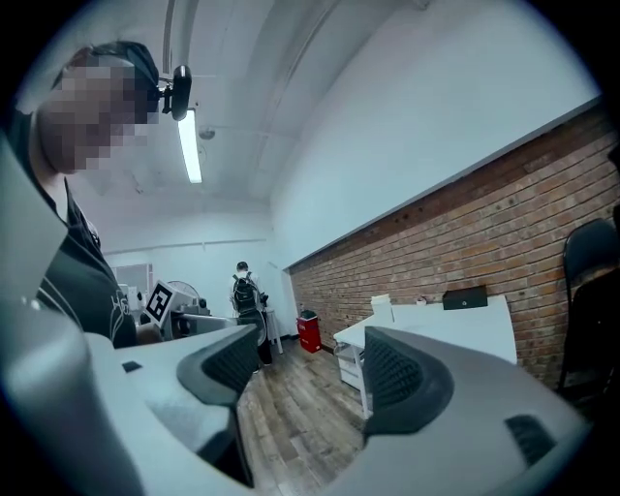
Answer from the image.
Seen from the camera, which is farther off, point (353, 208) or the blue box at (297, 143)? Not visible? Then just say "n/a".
n/a
